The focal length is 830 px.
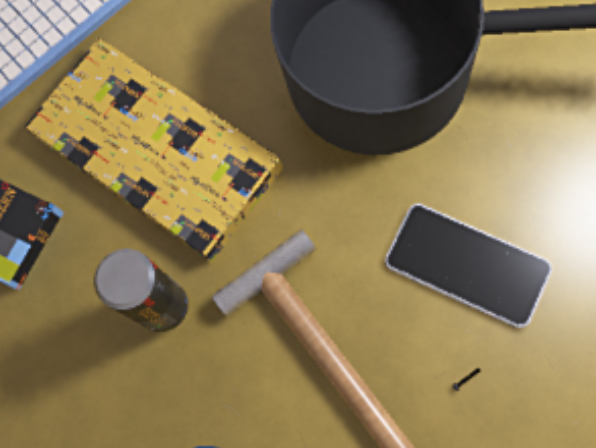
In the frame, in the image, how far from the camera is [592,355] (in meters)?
0.781

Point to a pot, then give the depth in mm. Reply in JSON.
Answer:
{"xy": [399, 33], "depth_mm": 891}

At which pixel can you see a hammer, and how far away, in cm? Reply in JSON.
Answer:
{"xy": [326, 355], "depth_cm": 78.2}

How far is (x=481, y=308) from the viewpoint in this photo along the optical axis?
0.797m

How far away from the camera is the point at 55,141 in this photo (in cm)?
86.8

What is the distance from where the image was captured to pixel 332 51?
0.893 metres
